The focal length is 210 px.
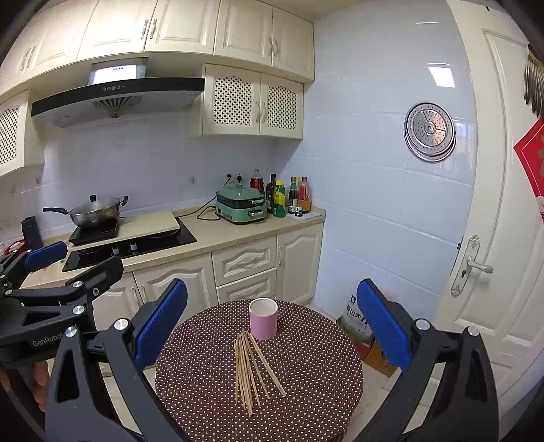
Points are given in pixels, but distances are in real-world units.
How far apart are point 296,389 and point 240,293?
0.817 metres

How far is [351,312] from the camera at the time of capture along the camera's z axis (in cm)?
110.7

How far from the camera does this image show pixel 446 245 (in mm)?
749

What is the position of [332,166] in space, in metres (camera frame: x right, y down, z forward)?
(0.383, -0.363, 1.264)

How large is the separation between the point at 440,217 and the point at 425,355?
1034 mm

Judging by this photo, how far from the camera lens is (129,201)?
1146mm

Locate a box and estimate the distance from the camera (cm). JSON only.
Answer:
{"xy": [378, 359], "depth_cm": 91.4}

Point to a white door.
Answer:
(492, 210)

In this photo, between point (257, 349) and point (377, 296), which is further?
point (257, 349)

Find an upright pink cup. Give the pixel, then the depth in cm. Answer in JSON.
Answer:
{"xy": [263, 318], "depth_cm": 52.1}

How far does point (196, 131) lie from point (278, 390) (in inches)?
48.01

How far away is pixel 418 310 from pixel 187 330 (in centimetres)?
115.2

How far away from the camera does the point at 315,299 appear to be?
1.633 m

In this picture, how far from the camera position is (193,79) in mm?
748

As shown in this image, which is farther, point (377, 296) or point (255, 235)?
point (255, 235)

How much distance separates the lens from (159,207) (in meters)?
1.283

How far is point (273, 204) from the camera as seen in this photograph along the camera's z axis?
4.537 ft

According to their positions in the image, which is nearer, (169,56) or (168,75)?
(169,56)

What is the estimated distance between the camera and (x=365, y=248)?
116.9cm

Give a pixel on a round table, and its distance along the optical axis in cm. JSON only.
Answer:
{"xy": [316, 370], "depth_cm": 44.4}

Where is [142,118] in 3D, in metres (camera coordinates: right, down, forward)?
(-0.829, -0.671, 1.030)
